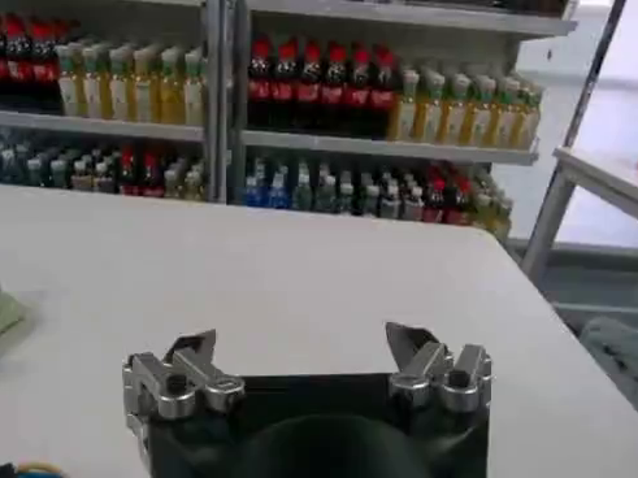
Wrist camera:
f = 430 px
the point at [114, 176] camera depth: 132 cm.
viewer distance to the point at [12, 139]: 145 cm.
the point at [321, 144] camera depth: 128 cm.
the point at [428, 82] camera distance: 124 cm.
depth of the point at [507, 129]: 129 cm.
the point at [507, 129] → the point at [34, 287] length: 127 cm.
